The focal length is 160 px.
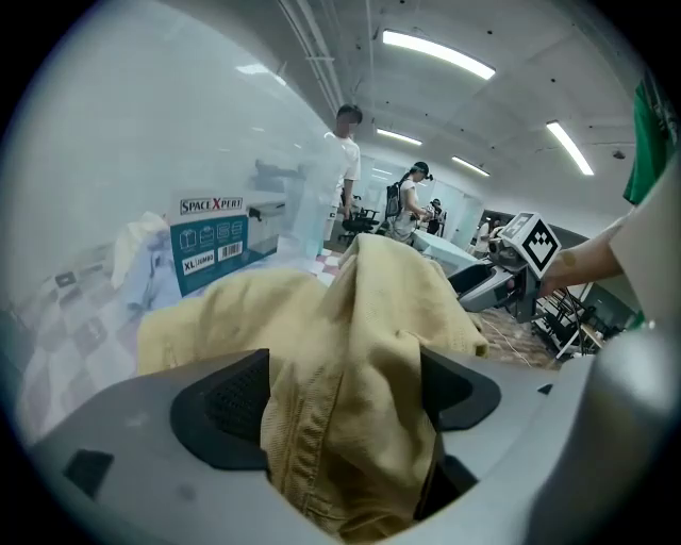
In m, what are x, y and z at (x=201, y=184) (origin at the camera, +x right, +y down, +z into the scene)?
(-0.111, -0.068, 0.094)

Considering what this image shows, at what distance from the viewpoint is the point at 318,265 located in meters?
0.466

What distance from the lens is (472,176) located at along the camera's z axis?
13.063ft

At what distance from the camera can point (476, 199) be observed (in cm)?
434.4

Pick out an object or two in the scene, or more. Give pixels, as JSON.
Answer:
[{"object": "yellow cloth", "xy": [351, 350]}]

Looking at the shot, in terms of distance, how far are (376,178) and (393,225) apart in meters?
3.651

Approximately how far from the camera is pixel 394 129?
12.143 feet

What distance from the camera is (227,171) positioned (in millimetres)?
110

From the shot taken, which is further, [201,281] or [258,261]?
[258,261]

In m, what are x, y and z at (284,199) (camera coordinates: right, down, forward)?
(-0.082, -0.102, 0.211)

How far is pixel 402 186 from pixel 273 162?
6.087 ft

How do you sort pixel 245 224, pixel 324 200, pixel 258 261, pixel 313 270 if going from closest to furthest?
pixel 245 224 → pixel 258 261 → pixel 324 200 → pixel 313 270

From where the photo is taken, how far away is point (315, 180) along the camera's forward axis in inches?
10.57

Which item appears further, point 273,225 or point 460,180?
point 460,180

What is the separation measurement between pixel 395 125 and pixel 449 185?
2.541m

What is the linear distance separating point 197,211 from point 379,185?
5.441 m

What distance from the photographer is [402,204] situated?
1705 millimetres

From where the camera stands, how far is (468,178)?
405.5 centimetres
